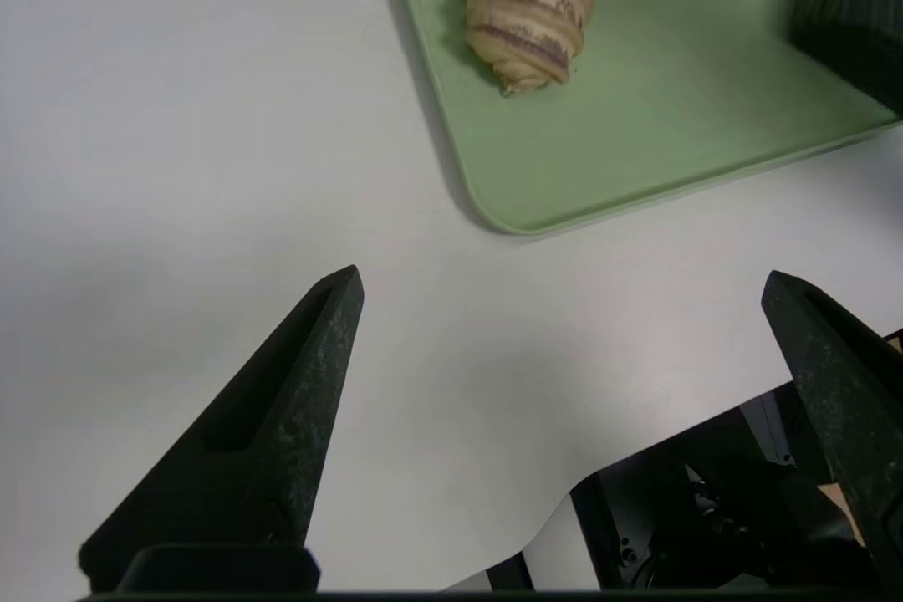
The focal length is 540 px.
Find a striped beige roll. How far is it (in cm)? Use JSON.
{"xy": [522, 34], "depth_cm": 26.5}
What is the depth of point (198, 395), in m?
0.253
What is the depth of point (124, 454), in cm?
24.3
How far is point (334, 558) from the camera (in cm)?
26.9
